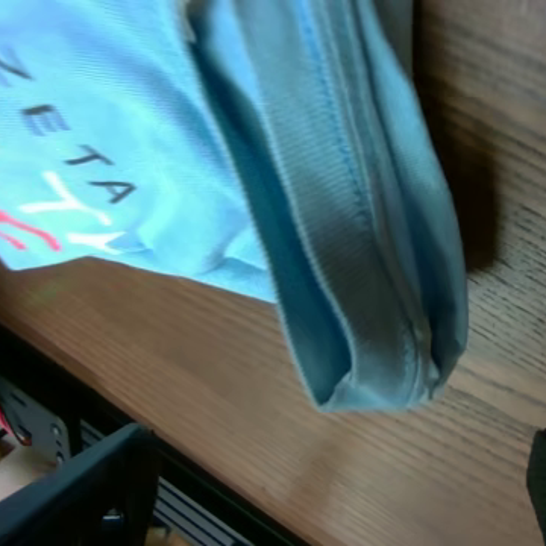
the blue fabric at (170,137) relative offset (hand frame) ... 0.046m to the left; 0.049m up; 0.061m forward
